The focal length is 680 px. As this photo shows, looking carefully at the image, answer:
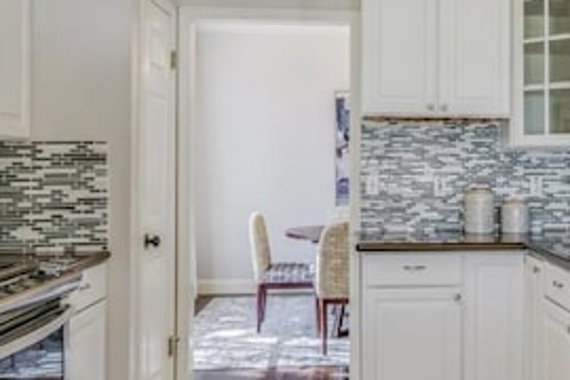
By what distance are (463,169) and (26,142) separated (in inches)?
78.7

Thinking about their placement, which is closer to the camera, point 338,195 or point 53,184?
point 53,184

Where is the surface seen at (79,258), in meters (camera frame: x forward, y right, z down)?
(2.80, -0.74, 0.25)

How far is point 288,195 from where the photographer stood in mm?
6511

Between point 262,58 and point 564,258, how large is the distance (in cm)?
453

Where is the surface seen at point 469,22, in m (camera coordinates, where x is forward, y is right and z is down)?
(3.15, 0.89, -0.81)

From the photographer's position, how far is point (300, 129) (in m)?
6.49

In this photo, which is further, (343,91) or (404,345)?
(343,91)

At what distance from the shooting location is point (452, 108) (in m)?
3.18

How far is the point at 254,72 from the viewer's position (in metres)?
6.52

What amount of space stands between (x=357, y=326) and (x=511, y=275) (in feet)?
2.63

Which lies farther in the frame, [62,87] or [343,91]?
[343,91]

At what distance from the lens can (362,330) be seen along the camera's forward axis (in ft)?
10.1

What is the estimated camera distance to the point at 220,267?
21.6 feet

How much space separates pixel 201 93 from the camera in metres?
6.59

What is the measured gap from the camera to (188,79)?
3.67 m

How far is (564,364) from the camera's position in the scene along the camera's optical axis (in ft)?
7.87

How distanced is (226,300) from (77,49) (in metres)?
3.64

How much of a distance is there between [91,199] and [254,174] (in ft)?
11.8

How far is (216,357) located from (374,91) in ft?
7.18

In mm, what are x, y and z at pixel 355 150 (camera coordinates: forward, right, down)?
(3476, 373, -202)
